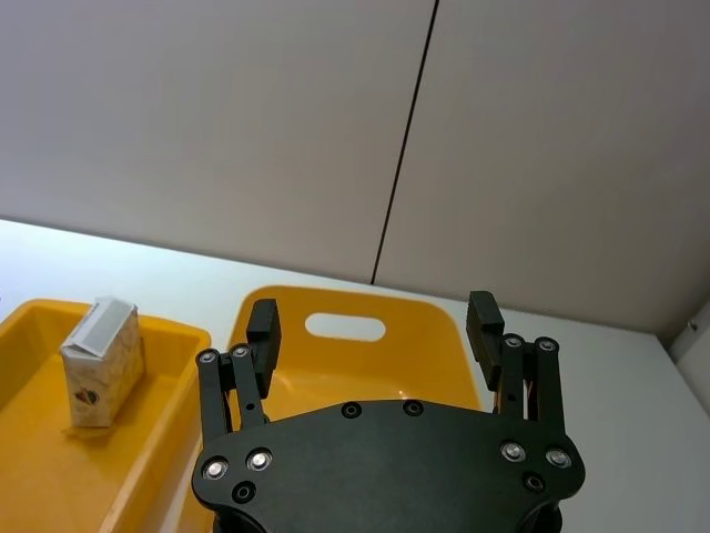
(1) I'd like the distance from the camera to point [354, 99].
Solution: 46.8cm.
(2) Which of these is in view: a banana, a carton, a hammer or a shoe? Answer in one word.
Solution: Carton
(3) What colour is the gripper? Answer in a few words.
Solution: Mostly black.
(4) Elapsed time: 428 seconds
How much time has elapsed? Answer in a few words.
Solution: 428 seconds
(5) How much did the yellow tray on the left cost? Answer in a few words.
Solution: Can't tell from the photo.
